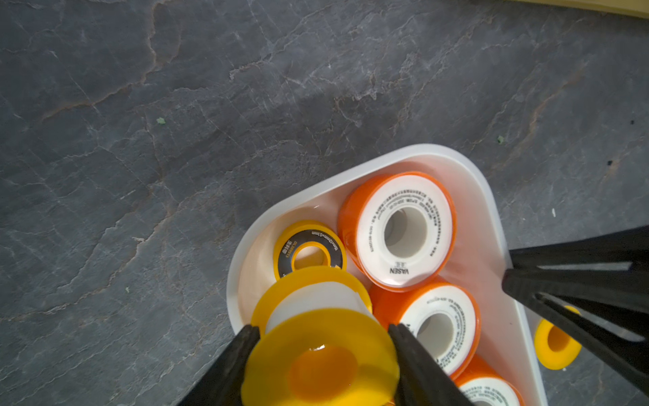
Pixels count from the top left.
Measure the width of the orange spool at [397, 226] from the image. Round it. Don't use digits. Seven centimetres
